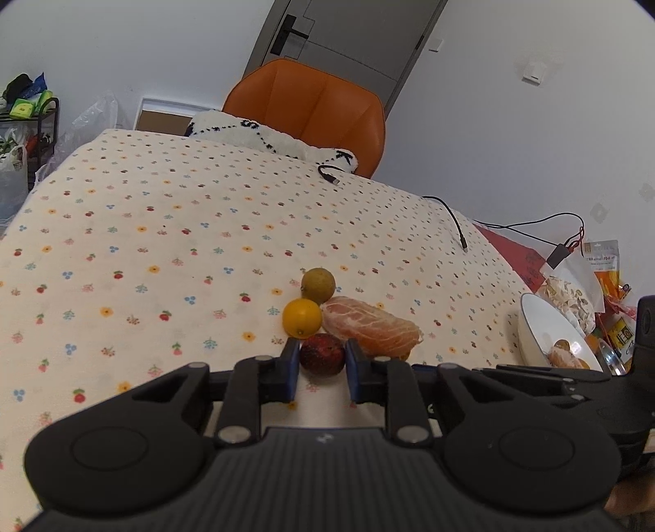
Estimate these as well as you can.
Q1. What's the distance from my viewpoint to the point at <410, 200>, in centimeters? Digits only.
A1. 55

Q2. Estimate the camera's range to the point at <489, 411>. Use centimeters. Digits only.
A2. 6

Q3. The point at <562, 179>: more than 60 cm from the lens or not? True or false?
A3. true

Q4. Is the point at <224, 459> farther from the camera than the point at <246, 226>, or is it the other way around?
A4. point at <246, 226>

Q5. The point at <293, 52> — depth, in centimeters? Digits only.
A5. 126

Q6. Checking: how far is the point at <520, 346> from my camera right now, in centimeters? Digits only.
A6. 29

Q7. Report the point-to-point distance between the point at <410, 200> and the point at <246, 226>. Use centimeters. Digits only.
A7. 38

